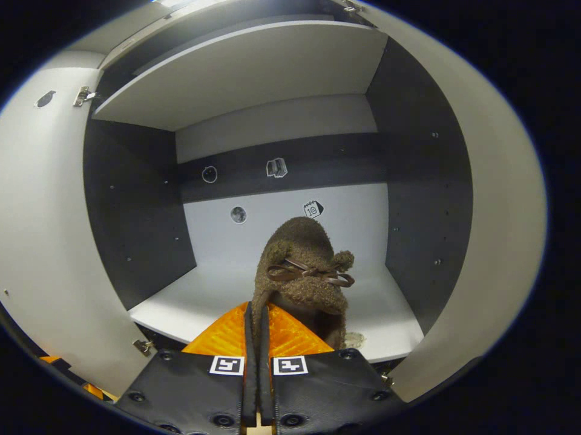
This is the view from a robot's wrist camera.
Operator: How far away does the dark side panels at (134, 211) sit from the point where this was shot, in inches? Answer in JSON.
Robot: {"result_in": 11.7}
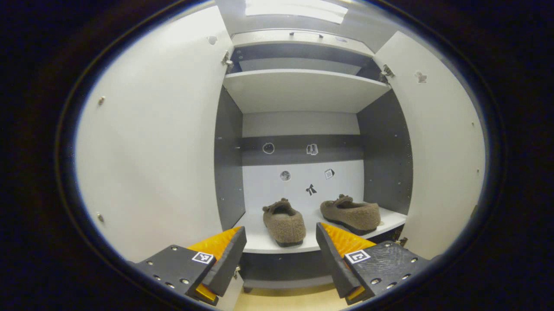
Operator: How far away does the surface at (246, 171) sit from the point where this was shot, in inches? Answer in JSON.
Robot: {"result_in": 21.3}
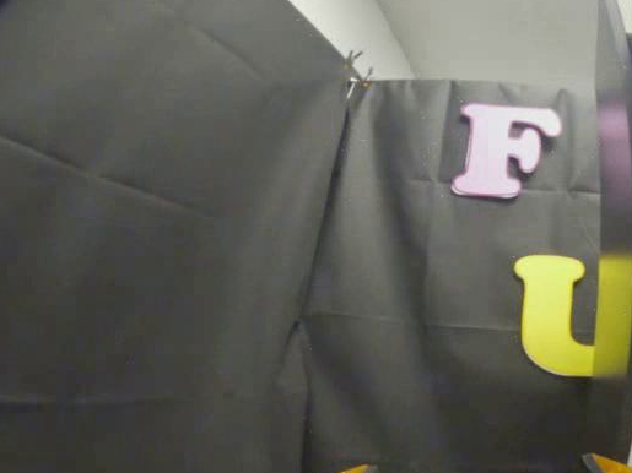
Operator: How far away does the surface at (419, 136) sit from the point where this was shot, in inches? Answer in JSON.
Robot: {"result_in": 42.9}
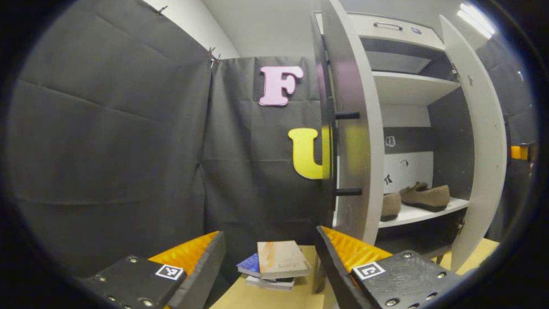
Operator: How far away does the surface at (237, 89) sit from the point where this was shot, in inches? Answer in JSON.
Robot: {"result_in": 43.0}
